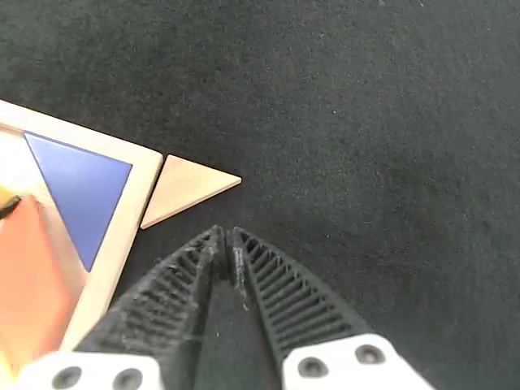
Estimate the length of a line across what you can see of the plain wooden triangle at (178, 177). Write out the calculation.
Physical span: about 2.6 cm
Edge pixels: (168, 155), (192, 206)
Span in pixels = sqrt((192 - 168)^2 + (206 - 155)^2) = 56 px
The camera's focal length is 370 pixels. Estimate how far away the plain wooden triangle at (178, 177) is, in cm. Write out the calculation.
Distance = focal length * physical span / span in pixels = 370 * 2.6 / 56 = 17.2 cm
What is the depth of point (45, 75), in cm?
17.4
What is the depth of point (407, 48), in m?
0.22
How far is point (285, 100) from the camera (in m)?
0.19
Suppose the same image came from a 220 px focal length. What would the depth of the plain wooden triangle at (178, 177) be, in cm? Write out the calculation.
Distance = focal length * physical span / span in pixels = 220 * 2.6 / 56 = 10.2 cm
